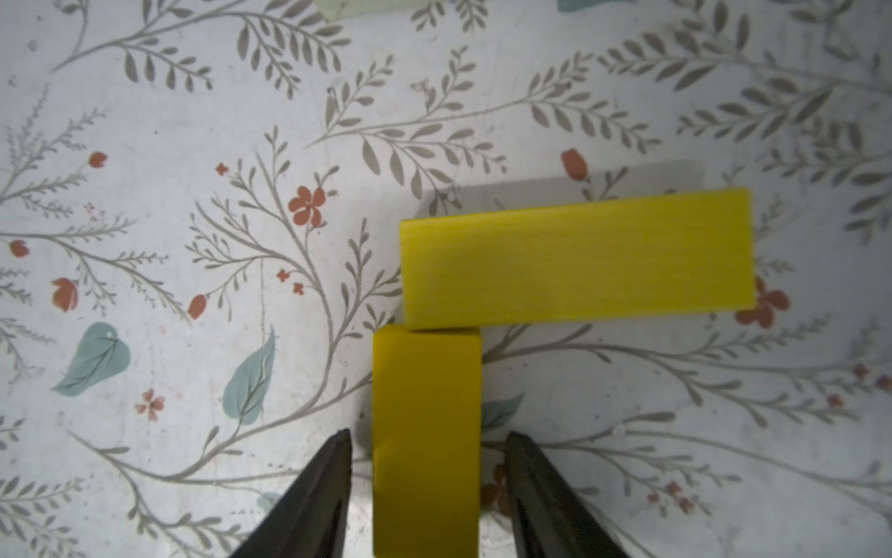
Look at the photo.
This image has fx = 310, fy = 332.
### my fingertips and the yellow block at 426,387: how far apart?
approximately 2.4 centimetres

